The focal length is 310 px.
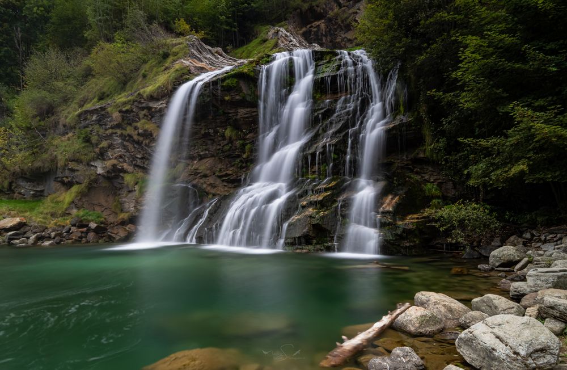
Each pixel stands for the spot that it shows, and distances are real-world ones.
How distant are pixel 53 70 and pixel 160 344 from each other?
35.1 m

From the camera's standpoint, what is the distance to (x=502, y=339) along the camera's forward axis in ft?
10.4

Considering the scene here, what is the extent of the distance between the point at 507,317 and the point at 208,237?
44.0ft

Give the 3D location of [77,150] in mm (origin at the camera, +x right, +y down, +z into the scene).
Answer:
(-14754, -2462, 22188)

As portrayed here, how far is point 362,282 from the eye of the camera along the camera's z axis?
23.6ft

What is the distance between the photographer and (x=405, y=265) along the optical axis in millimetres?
8719

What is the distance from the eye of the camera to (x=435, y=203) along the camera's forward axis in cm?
1084

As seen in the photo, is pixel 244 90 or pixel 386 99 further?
pixel 244 90

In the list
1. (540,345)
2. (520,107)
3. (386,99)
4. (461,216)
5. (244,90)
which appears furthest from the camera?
(244,90)

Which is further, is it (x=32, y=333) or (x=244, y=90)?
(x=244, y=90)

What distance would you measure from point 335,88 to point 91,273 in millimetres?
14094

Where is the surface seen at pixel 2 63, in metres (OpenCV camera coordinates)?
(-34.63, -14.92, 38.09)

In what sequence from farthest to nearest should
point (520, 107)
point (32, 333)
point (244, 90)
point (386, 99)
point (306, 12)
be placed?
point (306, 12) > point (244, 90) > point (386, 99) > point (520, 107) > point (32, 333)

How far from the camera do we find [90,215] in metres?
20.0

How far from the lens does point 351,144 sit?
14.3 m

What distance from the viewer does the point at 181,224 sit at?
1780 cm

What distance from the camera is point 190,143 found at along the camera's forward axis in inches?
805

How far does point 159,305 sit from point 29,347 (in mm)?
2111

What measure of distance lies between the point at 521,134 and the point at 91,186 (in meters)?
23.6

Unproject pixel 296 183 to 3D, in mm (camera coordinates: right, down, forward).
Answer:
(624, -66, 14484)

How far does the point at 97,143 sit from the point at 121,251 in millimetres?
11528

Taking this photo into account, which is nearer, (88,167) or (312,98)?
(312,98)

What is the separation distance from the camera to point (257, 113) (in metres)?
19.0
